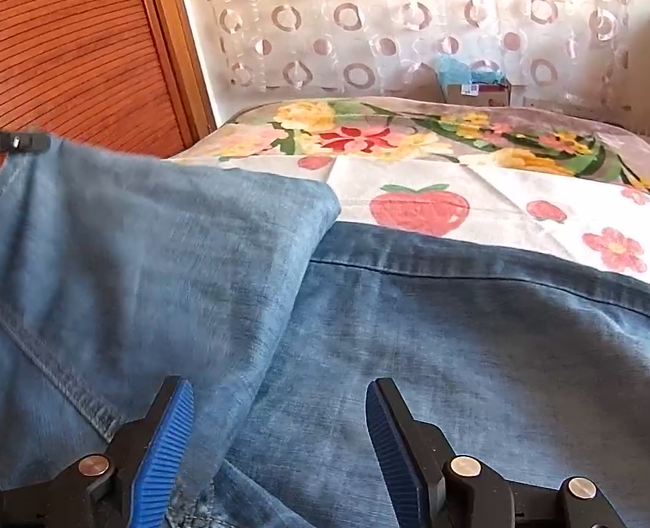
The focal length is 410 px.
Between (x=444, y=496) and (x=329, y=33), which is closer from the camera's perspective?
(x=444, y=496)

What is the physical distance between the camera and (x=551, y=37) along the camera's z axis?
5.064ft

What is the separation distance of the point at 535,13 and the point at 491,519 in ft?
7.004

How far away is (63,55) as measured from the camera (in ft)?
2.728

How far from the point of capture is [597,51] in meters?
1.473

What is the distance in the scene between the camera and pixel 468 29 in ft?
5.533

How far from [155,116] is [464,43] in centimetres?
146.4

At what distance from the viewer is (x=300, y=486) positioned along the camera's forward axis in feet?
0.506

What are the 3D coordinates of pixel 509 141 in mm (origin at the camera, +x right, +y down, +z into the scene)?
(543, -357, 1094)

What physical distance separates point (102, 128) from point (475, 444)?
118.9cm

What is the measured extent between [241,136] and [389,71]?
1.064 m

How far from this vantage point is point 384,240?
0.267 m

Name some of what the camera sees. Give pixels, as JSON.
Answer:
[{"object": "jeans", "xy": [482, 360]}]

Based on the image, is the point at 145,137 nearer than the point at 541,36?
Yes

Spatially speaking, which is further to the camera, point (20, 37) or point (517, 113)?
point (517, 113)

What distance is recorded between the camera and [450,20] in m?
1.687

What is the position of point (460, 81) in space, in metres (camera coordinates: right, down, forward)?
(0.640, -0.840, 1.718)

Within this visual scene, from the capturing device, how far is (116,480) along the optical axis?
6.8 centimetres
